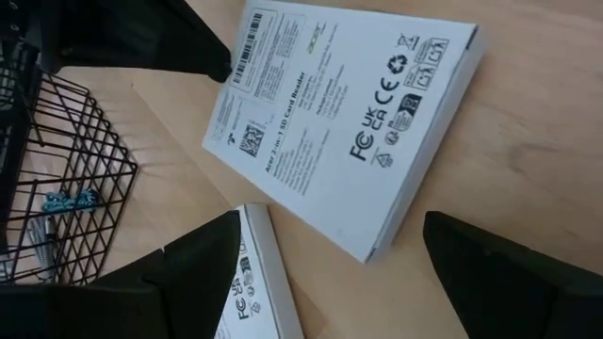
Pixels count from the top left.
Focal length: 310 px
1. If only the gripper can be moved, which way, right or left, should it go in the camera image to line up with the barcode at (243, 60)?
left
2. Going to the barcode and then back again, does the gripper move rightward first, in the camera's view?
no
